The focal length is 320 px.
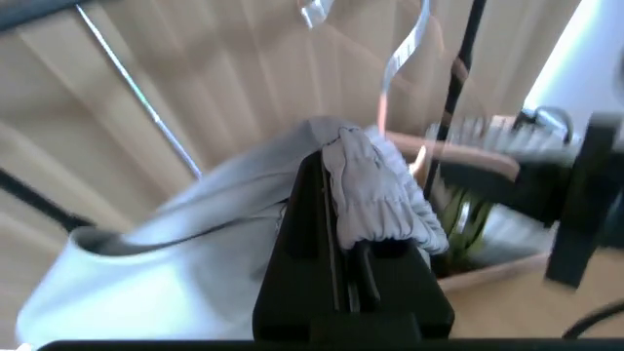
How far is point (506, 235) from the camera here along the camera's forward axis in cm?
79.1

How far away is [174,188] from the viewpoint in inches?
35.42

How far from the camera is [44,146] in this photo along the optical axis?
24.61 inches

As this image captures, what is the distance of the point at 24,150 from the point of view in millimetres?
607

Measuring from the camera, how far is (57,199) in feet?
2.303

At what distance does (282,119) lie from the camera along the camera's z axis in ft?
2.912
